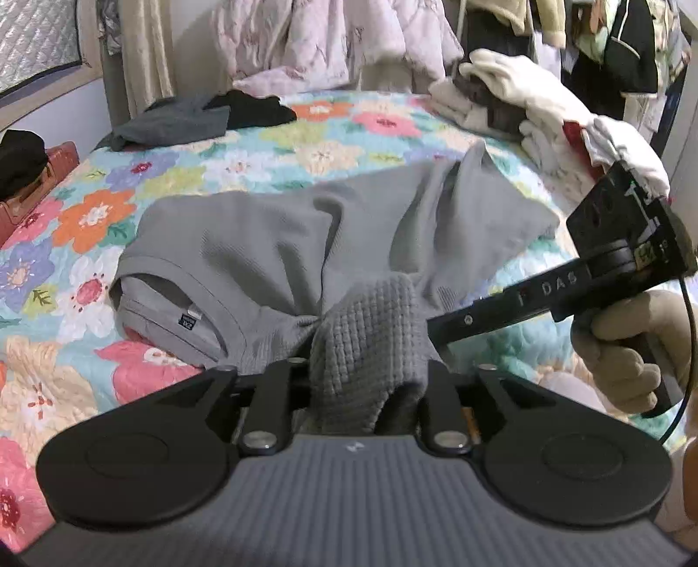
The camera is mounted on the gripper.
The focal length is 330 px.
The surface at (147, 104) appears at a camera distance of 95.9 centimeters.
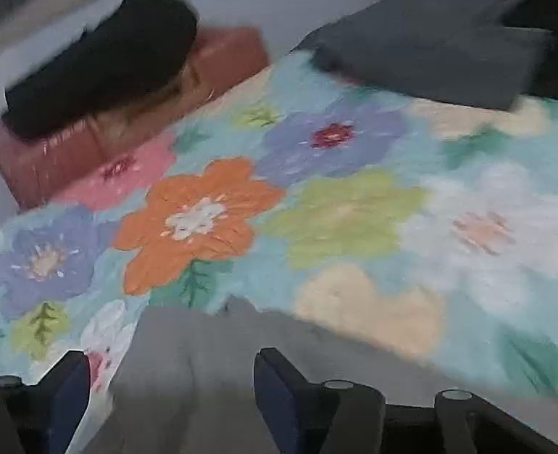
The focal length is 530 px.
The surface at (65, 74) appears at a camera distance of 67.2 centimeters.
